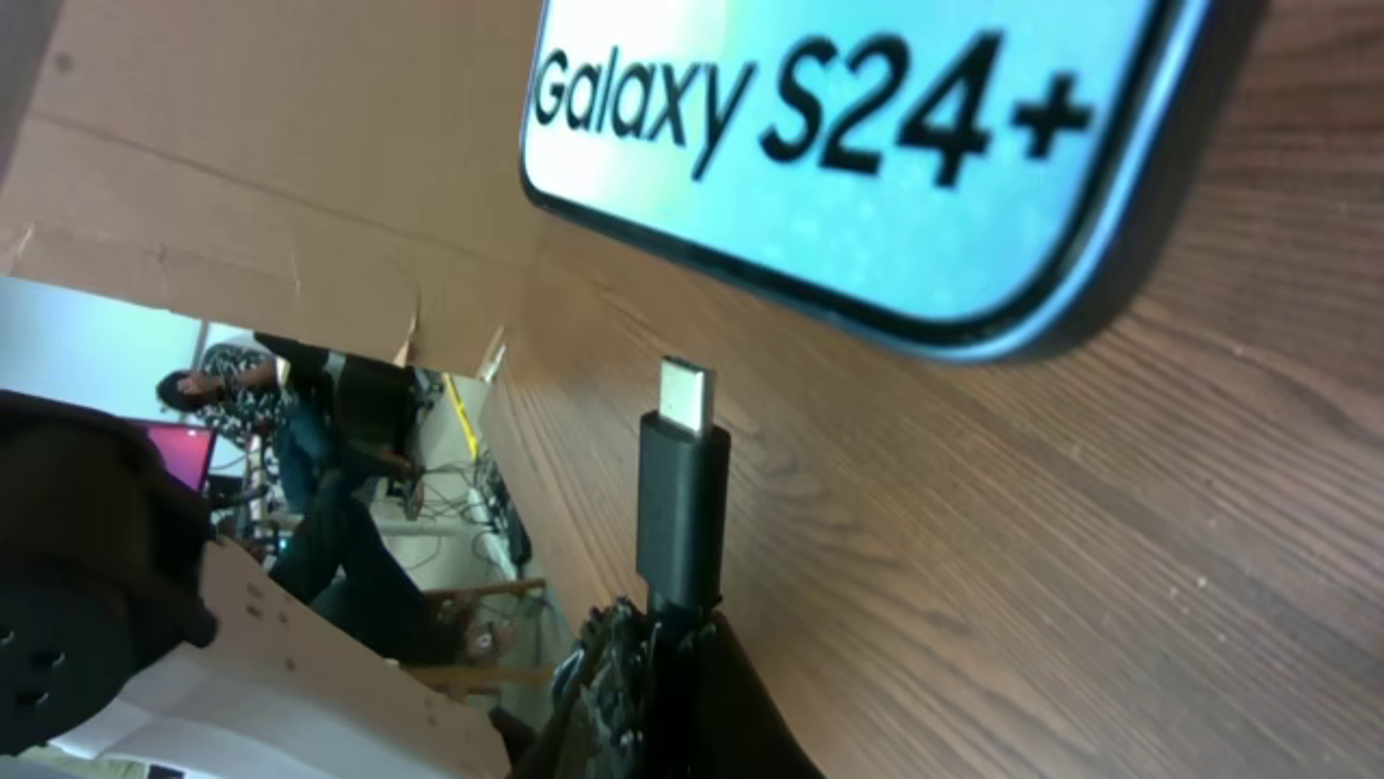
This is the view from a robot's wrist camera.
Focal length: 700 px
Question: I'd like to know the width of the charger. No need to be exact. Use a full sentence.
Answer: The charger measures 0.01 meters across.

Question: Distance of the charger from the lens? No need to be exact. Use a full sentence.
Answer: The depth of the charger is 0.08 meters.

